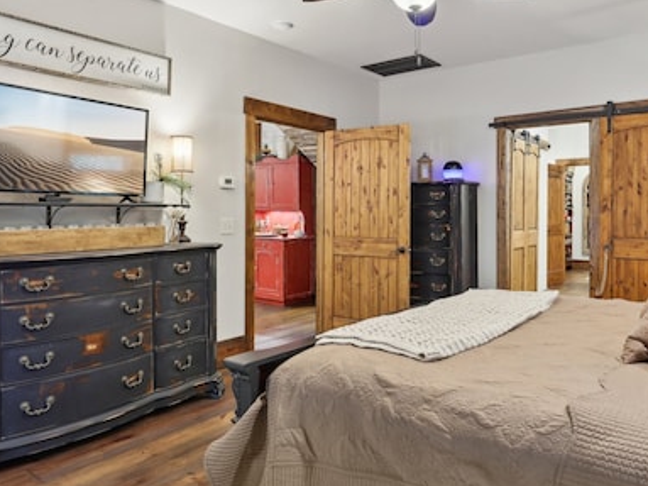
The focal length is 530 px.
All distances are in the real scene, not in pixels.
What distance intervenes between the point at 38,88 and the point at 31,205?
27.2 inches

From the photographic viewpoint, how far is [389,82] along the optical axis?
19.2ft

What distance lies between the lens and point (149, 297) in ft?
10.7

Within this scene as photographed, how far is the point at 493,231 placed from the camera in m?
5.16

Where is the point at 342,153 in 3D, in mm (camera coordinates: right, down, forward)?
(202, -899, 5286)

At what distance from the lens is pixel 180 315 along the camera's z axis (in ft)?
11.3

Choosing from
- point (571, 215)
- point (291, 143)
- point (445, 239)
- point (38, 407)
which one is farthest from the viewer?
point (571, 215)

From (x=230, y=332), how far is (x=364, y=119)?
9.09ft

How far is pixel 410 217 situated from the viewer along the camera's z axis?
5.05 meters

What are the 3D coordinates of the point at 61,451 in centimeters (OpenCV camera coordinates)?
(-133, 106, 292)

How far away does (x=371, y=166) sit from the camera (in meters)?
5.08

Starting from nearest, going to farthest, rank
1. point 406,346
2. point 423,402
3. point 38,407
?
point 423,402, point 406,346, point 38,407

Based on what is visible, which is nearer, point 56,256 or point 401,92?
point 56,256

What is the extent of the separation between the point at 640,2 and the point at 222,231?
353 centimetres

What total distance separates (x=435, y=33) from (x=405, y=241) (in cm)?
183

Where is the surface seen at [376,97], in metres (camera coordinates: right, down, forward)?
(0.61, -1.65, 5.92)

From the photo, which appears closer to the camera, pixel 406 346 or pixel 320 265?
pixel 406 346

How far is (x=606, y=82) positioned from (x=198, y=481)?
14.2 feet

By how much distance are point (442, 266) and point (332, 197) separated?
131 centimetres

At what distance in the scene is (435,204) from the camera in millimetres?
5097

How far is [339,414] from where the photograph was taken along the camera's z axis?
1.61 m

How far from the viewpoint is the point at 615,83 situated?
4328mm

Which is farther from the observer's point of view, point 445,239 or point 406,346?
point 445,239
